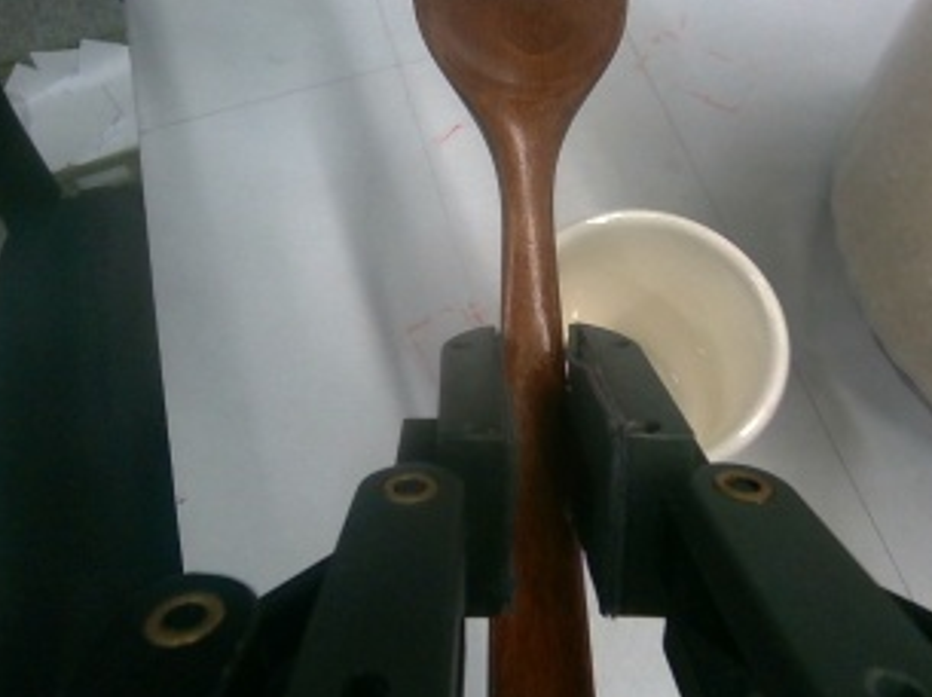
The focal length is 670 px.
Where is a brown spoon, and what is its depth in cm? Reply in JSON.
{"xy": [517, 32], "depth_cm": 10.8}
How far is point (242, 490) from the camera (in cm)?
20.8
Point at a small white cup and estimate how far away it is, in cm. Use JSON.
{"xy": [664, 282], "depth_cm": 17.4}
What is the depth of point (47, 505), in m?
0.269
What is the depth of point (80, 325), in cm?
30.3
